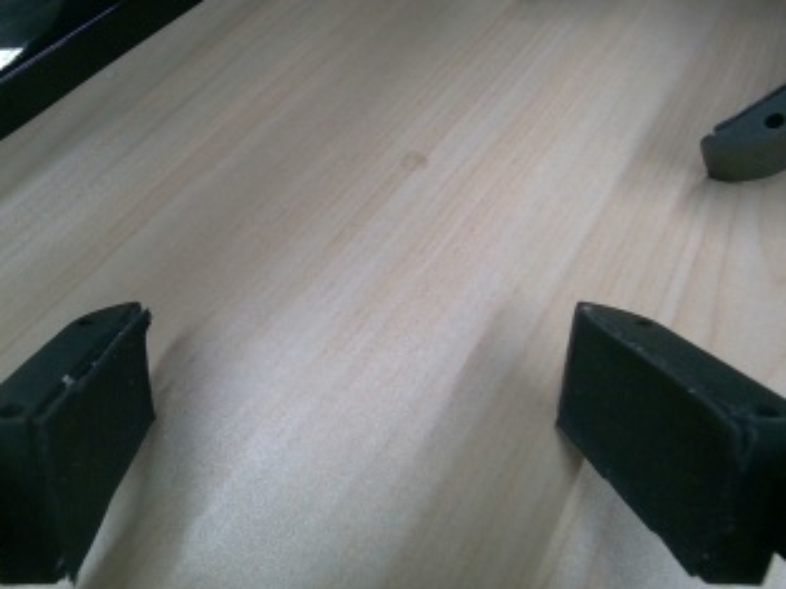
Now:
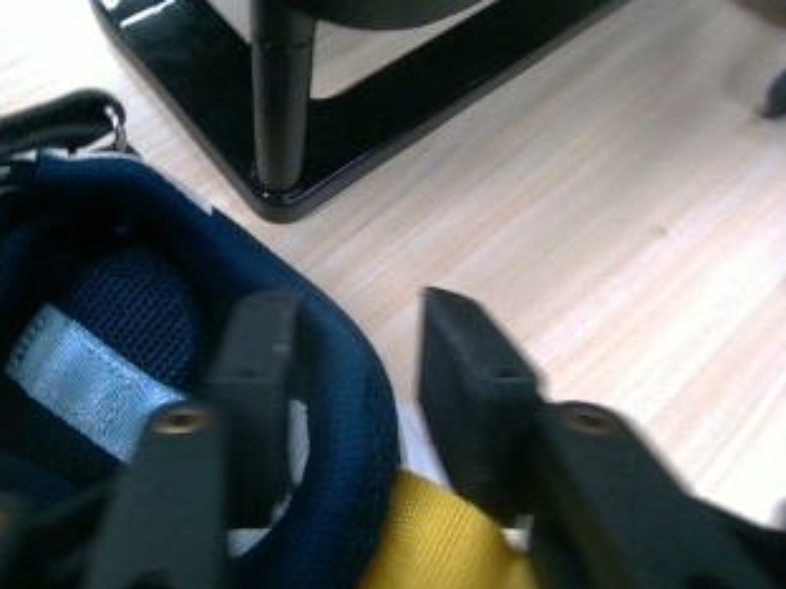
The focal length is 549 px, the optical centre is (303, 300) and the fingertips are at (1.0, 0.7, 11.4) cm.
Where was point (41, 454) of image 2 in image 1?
out of view
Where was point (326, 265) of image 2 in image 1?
out of view
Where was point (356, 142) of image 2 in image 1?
out of view
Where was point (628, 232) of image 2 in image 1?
[367, 172]
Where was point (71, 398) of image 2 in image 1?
out of view
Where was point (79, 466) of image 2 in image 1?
out of view
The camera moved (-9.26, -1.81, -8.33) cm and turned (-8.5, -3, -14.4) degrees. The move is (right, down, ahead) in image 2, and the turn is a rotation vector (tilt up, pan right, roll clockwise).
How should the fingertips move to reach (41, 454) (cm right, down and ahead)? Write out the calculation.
Same point in image 1: out of view, so can't triangulate
Estimated depth ≈ 15.7 cm
Right of the camera = (x - centre x) * depth / focal length = (41 - 303) * 15.7 / 549 = -7.5 cm
Down from the camera = (y - centre y) * depth / focal length = (454 - 300) * 15.7 / 549 = 4.4 cm
From the fingertips = (right, down, depth) - fingertips = (-7.5, 4.4, 15.7) - (1.0, 0.7, 11.4) = (-8.5, 3.7, 4.3) cm
Is that point where the fingertips would close? no
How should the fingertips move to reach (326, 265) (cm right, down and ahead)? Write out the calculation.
Same point in image 1: out of view, so can't triangulate
Estimated depth ≈ 19.5 cm
Right of the camera = (x - centre x) * depth / focal length = (326 - 303) * 19.5 / 549 = 0.8 cm
Down from the camera = (y - centre y) * depth / focal length = (265 - 300) * 19.5 / 549 = -1.2 cm
From the fingertips = (right, down, depth) - fingertips = (0.8, -1.2, 19.5) - (1.0, 0.7, 11.4) = (-0.2, -1.9, 8.1) cm
Is that point where the fingertips would close? no
